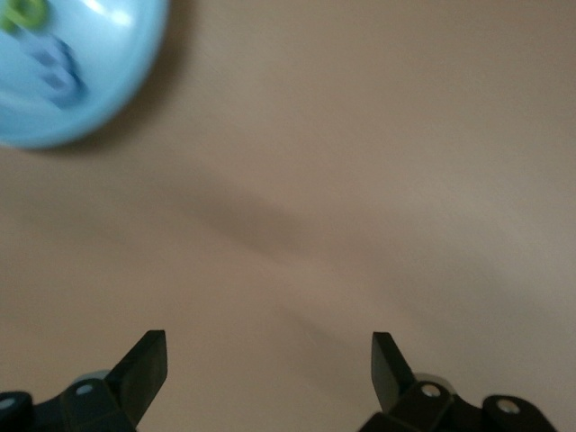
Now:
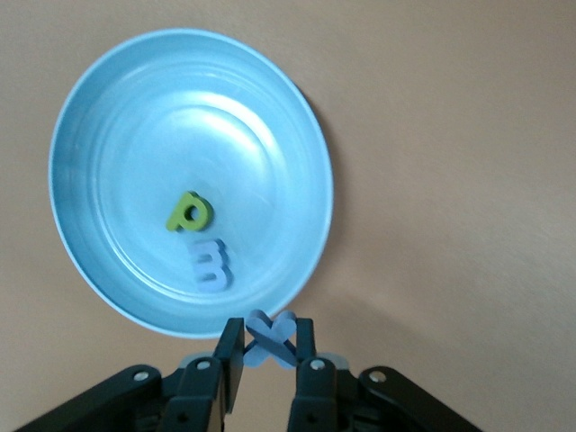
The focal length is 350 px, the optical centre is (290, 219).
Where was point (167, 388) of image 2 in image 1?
on the gripper
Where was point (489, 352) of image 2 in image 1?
[348, 132]
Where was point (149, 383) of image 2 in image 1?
on the gripper
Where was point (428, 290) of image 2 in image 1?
[284, 72]
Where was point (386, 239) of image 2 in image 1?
[236, 20]
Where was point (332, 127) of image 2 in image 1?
out of view
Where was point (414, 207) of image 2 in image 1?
out of view
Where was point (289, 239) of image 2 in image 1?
[133, 25]
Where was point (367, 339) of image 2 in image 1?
[230, 137]
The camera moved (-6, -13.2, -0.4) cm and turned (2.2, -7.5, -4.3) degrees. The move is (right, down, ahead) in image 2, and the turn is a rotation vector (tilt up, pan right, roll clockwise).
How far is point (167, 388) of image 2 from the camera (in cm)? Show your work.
Match in image 1: it moves with the camera, so can't triangulate
Depth by eye ≈ 11.2 cm
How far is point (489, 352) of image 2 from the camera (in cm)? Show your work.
Match in image 1: (348, 132)
Lens distortion: small
Without the rotation = (348, 132) rotated by (-2.2, 7.5, 4.3) degrees = (402, 150)
Parallax in y = 150 - 352 = -202 px
Pixels from centre = 150 - 219 = -69 px
Depth = (focal length * move down - pixels from centre * move ahead) / parallax = (350 * (-13.2) - (-69) * (-0.4)) / (-202) = (-4620 - 27.6) / (-202) = -4647.6 / (-202) = 23.0 cm
